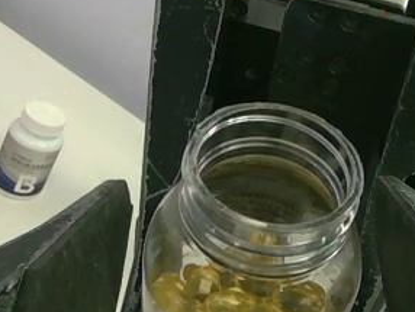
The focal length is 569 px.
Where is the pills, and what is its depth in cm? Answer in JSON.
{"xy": [243, 307], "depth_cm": 11.2}
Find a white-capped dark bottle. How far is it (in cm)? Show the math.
Position in the image: (28, 149)
Opposite edges: (10, 192), (50, 103)
Size in pixels = √((50 − 10)² + (192 − 103)²) = 98 px
True size ≈ 9.1 cm
Distance = focal length × true size ÷ size in pixels = 569 × 9.1 ÷ 98 = 52.8 cm
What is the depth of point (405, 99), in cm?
15.8
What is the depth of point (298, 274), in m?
0.112
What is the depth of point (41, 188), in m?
0.546
